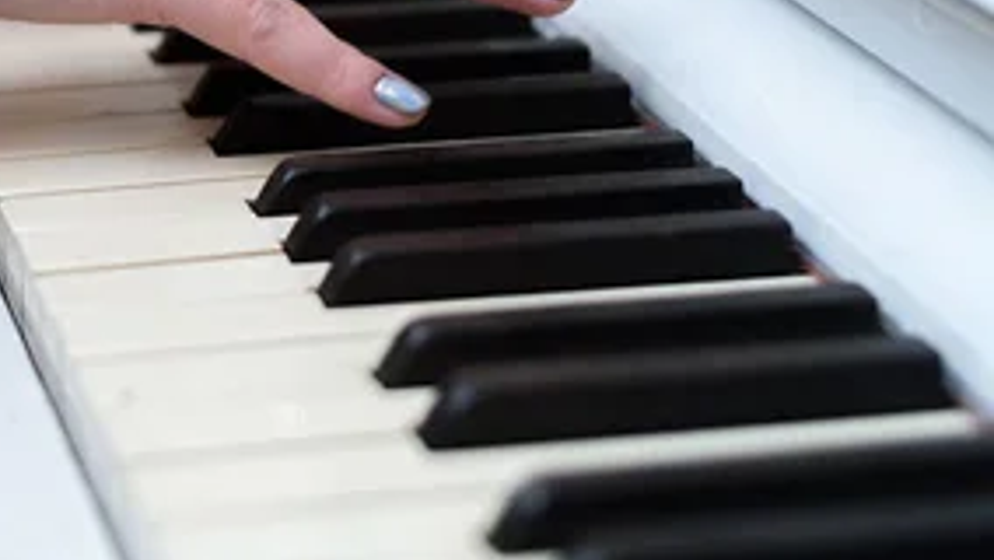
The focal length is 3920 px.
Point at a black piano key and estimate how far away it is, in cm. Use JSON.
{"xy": [680, 393], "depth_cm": 63.5}
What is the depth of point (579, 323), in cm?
65.3
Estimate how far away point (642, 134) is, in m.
0.733
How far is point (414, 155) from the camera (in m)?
0.725
